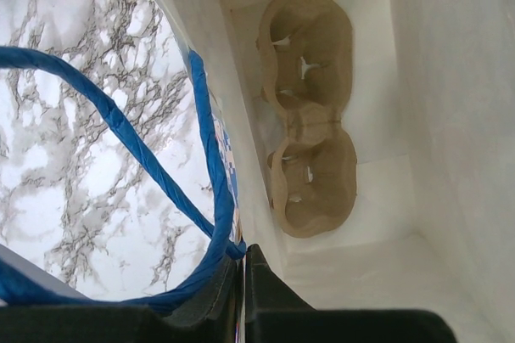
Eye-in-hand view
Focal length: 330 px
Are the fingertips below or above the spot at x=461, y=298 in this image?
above

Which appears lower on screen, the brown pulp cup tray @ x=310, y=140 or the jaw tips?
the jaw tips

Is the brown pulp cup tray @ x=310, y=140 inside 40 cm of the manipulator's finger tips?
yes

